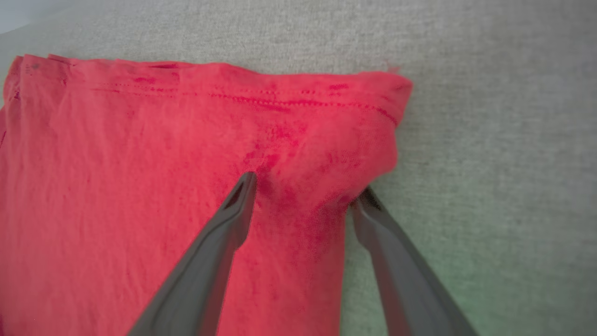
- Distance, the surface at x=391, y=97 to the surface at x=194, y=223? (Unit: cm) Digits only.
= 11.7
- Tell me the distance from the viewpoint to the surface at x=164, y=77. (Unit: cm) Digits only.
= 13.8
- I want to know how far the surface at x=292, y=35 is from the surface at x=47, y=159. (Unit: cm) Digits only.
= 21.2
